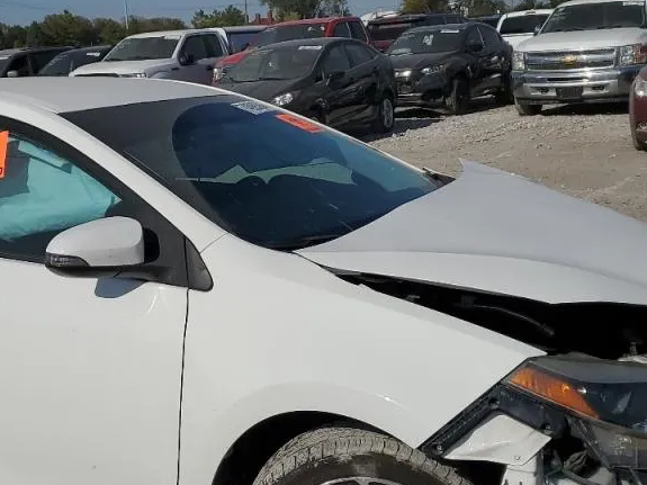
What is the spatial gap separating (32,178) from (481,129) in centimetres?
1431

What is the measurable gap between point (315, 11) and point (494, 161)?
6790cm

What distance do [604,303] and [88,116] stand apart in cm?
170

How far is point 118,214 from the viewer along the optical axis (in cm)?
329

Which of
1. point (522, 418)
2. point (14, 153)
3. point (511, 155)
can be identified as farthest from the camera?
point (511, 155)

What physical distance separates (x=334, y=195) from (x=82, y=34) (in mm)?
69961

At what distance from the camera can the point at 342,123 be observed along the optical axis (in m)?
17.0

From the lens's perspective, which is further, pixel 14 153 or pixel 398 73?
pixel 398 73

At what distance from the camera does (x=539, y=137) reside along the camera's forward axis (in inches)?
613

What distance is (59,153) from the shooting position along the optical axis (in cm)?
345

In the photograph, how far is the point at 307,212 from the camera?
3591 millimetres

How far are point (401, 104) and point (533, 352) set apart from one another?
17.9m

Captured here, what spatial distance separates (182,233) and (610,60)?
15184 mm

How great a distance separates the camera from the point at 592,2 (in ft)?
61.8

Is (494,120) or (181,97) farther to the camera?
(494,120)

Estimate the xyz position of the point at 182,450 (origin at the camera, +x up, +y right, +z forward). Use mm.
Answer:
(-583, -396, 3111)

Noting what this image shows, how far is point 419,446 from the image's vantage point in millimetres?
2857

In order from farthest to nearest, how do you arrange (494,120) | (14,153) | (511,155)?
(494,120) → (511,155) → (14,153)

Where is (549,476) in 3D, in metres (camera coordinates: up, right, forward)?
(-0.58, 0.56, 2.88)

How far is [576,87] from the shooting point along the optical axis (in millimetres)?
17540

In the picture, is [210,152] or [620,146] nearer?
[210,152]

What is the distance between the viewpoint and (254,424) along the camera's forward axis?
3.02 meters

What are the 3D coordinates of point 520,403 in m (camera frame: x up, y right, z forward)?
(-0.39, 0.48, 2.82)
